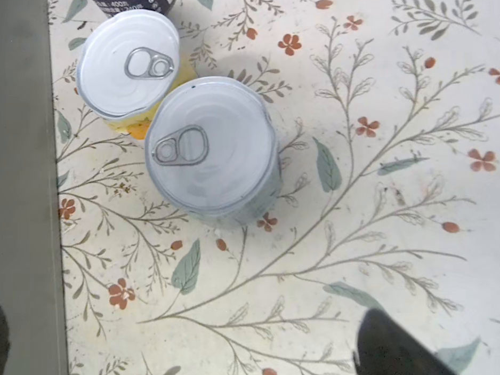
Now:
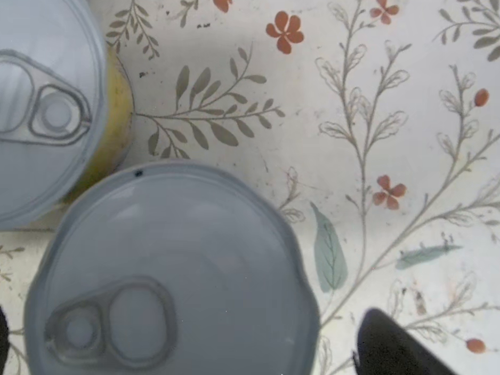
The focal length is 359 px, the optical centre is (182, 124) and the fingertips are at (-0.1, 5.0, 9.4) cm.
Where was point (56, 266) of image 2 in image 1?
[157, 124]
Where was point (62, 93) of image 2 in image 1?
[162, 59]
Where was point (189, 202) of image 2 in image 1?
[212, 92]
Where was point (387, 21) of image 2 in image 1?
[355, 28]
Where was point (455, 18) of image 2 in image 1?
[403, 20]
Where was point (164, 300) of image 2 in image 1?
[203, 133]
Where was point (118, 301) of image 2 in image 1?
[183, 136]
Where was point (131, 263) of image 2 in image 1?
[188, 120]
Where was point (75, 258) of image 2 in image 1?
[164, 120]
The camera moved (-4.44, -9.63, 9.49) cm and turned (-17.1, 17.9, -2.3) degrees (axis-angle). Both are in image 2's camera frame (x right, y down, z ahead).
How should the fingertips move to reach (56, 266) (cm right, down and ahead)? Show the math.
In image 1: (157, 124)
Lens distortion: small
Without the rotation = (157, 124) rotated by (17.1, -17.9, 2.3) degrees = (35, 5)
Parallax in y = 5 - 266 = -261 px
Pixels from centre = 5 - 124 = -119 px
Depth = (focal length * move down - pixels from centre * move ahead) / parallax = (359 * (-9.63) - (-119) * 9.49) / (-261) = (-3457.17 - (-1129.31)) / (-261) = -2327.86 / (-261) = 8.9 cm
Right of the camera: about -3.1 cm
Down from the camera: about 3.3 cm
From the fingertips = (right, down, depth) - fingertips = (-3.1, 3.3, 8.9) - (-0.1, 5.0, 9.4) = (-3.0, -1.7, -0.5) cm
Is that point where the fingertips would close? maybe
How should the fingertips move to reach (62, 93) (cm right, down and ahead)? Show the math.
In image 1: (162, 59)
Lens distortion: small
Without the rotation = (162, 59) rotated by (17.1, -17.9, 2.3) degrees = (39, -76)
Parallax in y = -76 - 93 = -169 px
Pixels from centre = -76 - 124 = -200 px
Depth = (focal length * move down - pixels from centre * move ahead) / parallax = (359 * (-9.63) - (-200) * 9.49) / (-169) = (-3457.17 - (-1898)) / (-169) = -1559.17 / (-169) = 9.2 cm
Right of the camera = (x - centre x) * depth / focal length = (62 - 182) * 9.2 / 359 = -3.1 cm
Down from the camera = (y - centre y) * depth / focal length = (93 - 124) * 9.2 / 359 = -0.8 cm
From the fingertips = (right, down, depth) - fingertips = (-3.1, -0.8, 9.2) - (-0.1, 5.0, 9.4) = (-3.0, -5.8, -0.2) cm
Is that point where the fingertips would close? no
